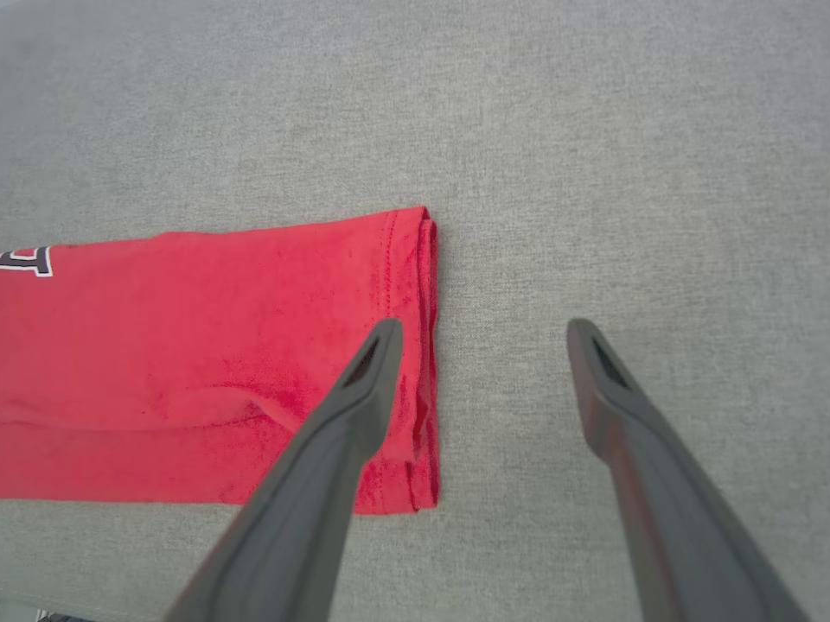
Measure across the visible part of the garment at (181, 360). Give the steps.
Actual size ≈ 13.8 cm
Edges: (181, 233), (182, 501)
Size in pixels = √((182 - 181)² + (501 - 233)²) = 268 px
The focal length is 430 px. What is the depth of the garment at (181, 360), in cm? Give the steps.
Distance from the camera = focal length · actual size / size in pixels = 430 · 13.8 / 268 = 22.1 cm
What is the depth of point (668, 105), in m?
0.211
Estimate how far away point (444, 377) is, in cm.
19.6
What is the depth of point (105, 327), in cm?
22.3
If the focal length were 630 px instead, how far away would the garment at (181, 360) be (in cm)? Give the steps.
Distance from the camera = focal length · actual size / size in pixels = 630 · 13.8 / 268 = 32.4 cm
